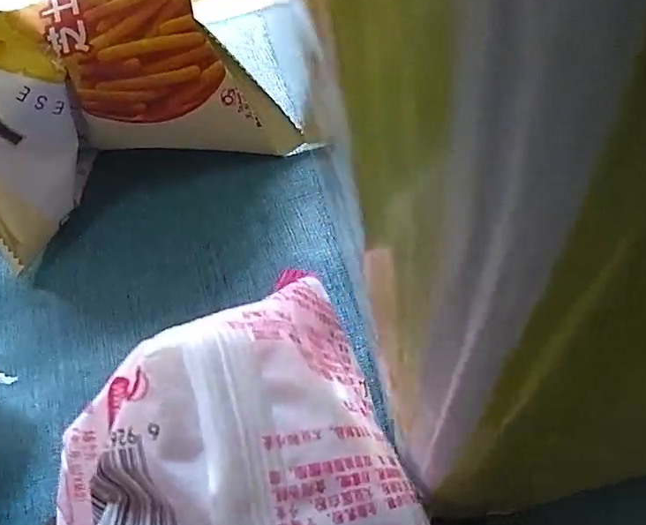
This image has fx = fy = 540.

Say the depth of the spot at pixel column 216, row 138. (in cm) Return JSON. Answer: {"answer_cm": 18.2}
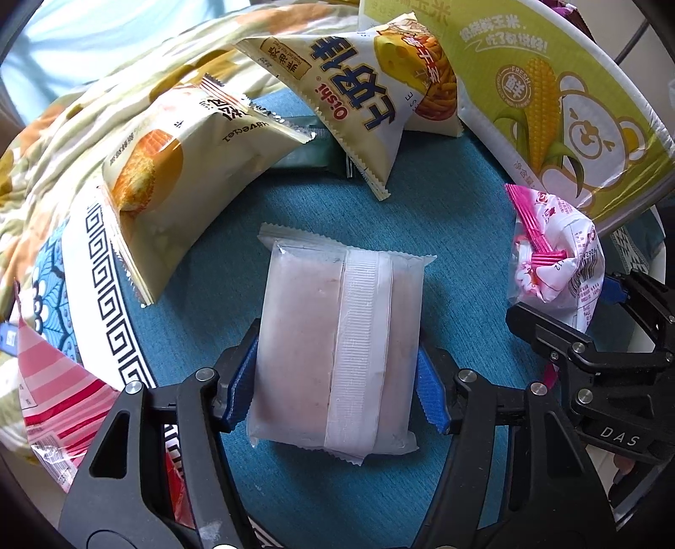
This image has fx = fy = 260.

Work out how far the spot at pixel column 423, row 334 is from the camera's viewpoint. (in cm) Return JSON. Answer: {"answer_cm": 10.2}
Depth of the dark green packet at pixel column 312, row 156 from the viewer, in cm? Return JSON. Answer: {"answer_cm": 15.3}
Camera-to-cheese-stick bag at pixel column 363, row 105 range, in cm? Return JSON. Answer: {"answer_cm": 11.4}
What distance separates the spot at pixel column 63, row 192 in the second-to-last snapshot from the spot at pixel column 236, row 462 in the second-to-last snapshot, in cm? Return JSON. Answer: {"answer_cm": 12.5}
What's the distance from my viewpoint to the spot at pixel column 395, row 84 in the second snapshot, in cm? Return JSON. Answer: {"answer_cm": 10.9}
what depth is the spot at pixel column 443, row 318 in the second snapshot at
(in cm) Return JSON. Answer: {"answer_cm": 12.9}
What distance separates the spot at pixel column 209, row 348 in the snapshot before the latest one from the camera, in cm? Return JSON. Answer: {"answer_cm": 8.4}
